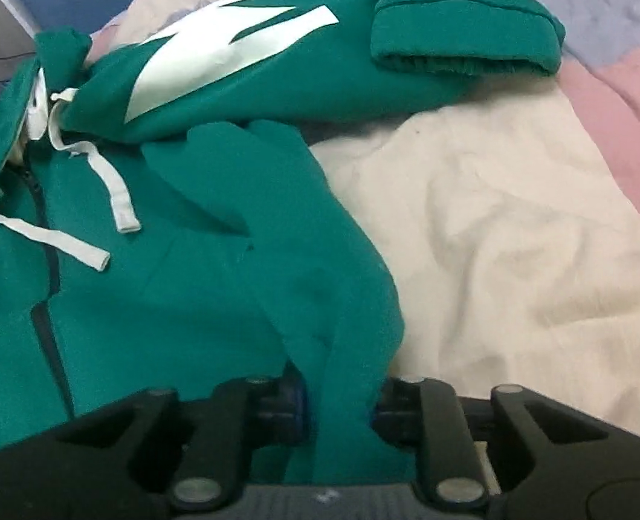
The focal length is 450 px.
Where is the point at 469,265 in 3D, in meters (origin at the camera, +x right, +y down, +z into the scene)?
(0.066, 0.003, 0.190)

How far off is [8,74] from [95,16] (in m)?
0.373

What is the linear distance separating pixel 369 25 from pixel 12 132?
17.46 inches

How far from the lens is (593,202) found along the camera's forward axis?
0.192 metres

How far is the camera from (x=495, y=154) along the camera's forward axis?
227 mm

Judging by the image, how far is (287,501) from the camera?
5.6 centimetres

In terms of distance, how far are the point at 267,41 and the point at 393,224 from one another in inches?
5.47

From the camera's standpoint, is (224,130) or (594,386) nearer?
(594,386)

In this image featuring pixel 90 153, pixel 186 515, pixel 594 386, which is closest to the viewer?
pixel 186 515

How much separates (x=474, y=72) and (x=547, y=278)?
13.2cm

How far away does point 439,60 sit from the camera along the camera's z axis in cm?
23.0

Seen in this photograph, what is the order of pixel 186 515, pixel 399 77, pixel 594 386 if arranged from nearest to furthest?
pixel 186 515 < pixel 594 386 < pixel 399 77

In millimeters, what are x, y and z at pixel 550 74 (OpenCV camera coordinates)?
(141, -114, 230)

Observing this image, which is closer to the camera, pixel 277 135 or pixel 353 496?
pixel 353 496

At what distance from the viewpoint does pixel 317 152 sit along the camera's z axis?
0.925ft

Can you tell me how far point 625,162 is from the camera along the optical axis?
0.197 m

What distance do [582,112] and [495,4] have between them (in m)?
0.082

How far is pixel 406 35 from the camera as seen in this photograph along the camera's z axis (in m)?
0.222

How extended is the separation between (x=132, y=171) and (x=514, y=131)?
0.289 m

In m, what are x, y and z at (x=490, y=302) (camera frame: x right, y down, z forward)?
(0.071, 0.018, 0.176)

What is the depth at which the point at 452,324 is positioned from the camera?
0.597ft

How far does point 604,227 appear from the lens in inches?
6.88

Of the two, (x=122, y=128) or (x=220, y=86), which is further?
(x=122, y=128)
